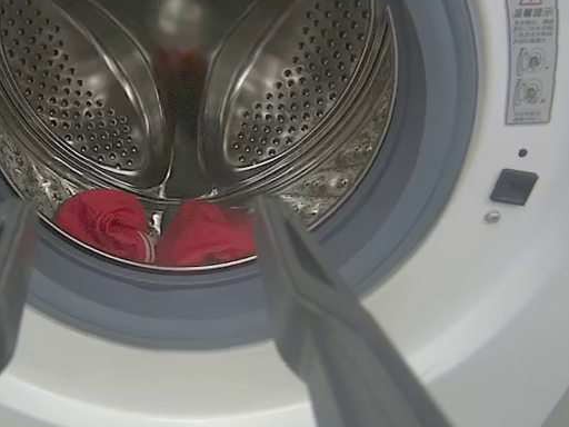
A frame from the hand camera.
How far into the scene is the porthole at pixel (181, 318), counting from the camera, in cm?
40.4 cm

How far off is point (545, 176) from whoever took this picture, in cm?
37.6 cm

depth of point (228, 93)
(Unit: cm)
71.3 cm

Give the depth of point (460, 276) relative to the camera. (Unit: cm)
40.9 cm

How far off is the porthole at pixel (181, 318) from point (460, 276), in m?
0.194 m

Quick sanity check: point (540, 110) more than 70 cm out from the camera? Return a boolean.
False

